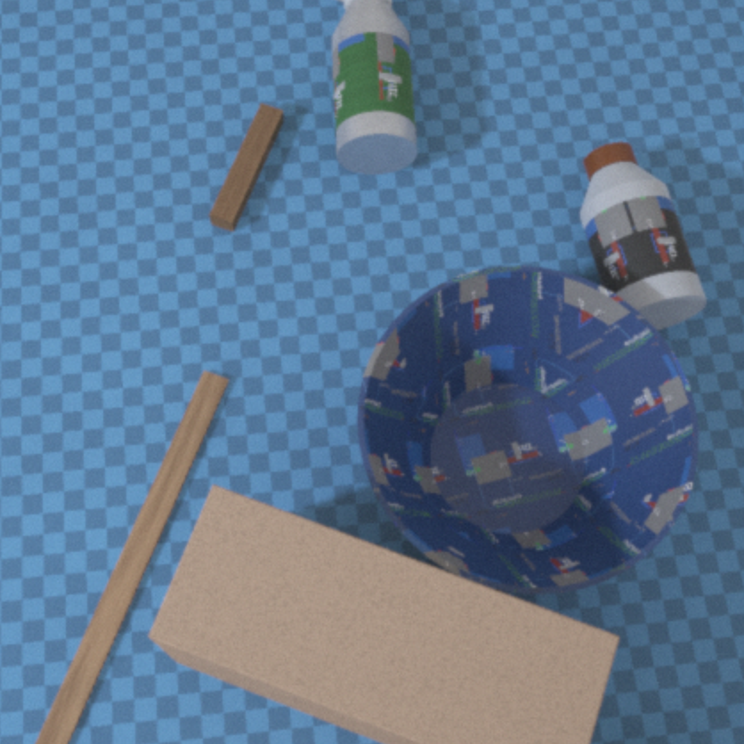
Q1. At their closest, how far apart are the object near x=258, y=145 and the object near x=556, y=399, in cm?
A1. 14 centimeters

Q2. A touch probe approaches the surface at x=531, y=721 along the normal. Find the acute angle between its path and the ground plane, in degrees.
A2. 90 deg

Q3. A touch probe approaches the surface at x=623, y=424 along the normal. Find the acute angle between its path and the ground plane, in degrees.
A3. 32 deg

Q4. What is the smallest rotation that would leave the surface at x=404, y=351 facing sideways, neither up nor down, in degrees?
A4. 30 deg

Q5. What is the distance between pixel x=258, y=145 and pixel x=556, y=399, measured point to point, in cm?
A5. 24 centimeters

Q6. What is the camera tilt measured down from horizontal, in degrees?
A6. 70 deg

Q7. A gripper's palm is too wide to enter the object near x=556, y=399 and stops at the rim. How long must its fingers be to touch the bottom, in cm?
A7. 7 centimeters

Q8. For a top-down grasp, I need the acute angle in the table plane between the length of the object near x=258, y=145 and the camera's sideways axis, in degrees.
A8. 70 deg

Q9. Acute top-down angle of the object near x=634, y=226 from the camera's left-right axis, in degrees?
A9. 77 deg

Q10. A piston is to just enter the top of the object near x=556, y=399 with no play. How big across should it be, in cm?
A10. 17 centimeters

